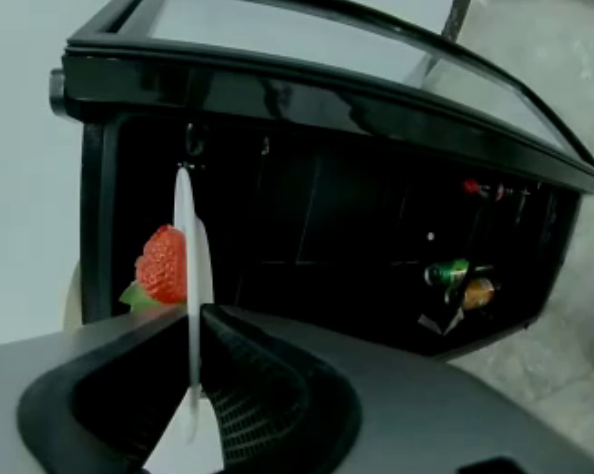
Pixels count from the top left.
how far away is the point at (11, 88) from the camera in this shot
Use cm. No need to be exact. 47
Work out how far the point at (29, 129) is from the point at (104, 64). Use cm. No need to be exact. 94
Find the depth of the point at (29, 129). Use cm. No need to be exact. 59
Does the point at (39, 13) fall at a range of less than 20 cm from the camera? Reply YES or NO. NO
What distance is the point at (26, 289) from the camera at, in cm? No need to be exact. 58
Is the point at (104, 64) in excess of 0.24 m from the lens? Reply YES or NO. NO
